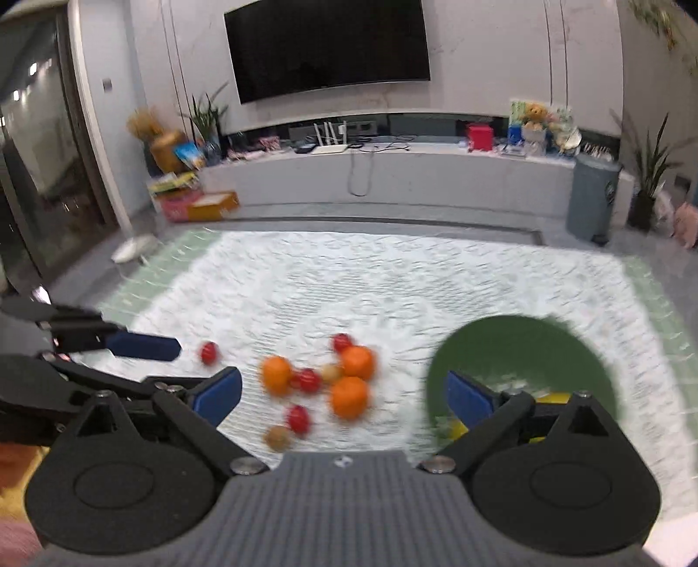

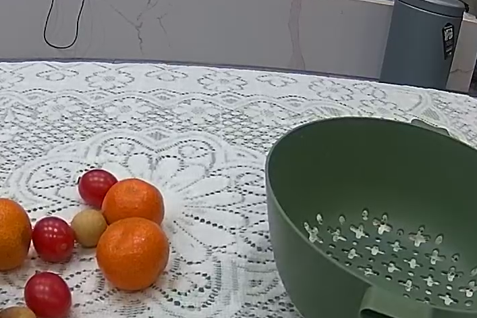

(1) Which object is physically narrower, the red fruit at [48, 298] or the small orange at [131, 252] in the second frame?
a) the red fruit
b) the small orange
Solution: a
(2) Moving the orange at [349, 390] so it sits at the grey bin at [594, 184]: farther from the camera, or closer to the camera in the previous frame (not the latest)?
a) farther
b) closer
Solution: a
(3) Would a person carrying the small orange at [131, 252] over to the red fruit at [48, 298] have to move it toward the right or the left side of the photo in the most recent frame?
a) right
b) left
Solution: b
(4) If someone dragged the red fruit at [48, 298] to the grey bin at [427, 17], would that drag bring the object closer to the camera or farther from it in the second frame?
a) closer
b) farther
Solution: b
